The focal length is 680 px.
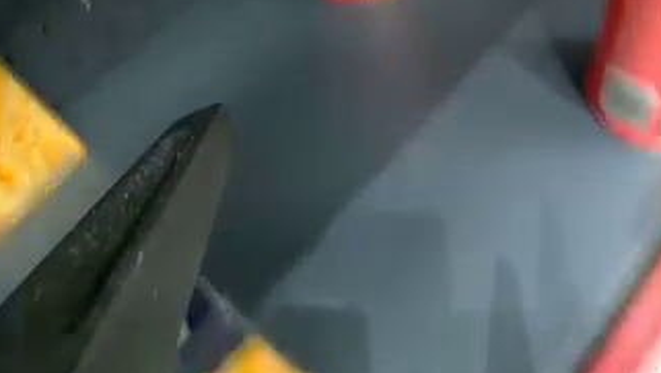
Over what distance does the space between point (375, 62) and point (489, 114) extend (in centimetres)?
6.6

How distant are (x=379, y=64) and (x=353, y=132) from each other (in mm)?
43

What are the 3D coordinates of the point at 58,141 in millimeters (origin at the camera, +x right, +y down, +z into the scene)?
(-128, -22, 347)

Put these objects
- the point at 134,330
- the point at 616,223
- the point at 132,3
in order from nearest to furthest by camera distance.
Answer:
the point at 134,330 < the point at 616,223 < the point at 132,3

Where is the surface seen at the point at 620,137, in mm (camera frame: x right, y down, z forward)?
(138, -23, 301)

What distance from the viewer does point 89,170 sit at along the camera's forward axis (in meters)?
0.357

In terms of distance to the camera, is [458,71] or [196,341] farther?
[458,71]

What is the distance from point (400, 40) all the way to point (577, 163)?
0.114 m

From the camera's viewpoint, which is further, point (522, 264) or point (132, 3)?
point (132, 3)

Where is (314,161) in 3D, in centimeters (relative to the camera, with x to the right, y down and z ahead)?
(-0.6, -1.2, 32.6)

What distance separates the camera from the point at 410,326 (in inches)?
11.03

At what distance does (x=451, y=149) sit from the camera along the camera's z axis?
1.033ft

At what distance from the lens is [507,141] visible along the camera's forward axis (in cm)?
31.1

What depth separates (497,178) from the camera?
304mm

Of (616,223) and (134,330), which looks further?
(616,223)

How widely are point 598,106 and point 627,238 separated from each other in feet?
0.213

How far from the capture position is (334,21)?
0.363m

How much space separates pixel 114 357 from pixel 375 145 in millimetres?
245

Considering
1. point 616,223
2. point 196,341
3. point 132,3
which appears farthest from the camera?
point 132,3

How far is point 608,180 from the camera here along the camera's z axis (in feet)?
0.961

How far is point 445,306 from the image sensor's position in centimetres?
28.1

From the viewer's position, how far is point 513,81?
32.7cm
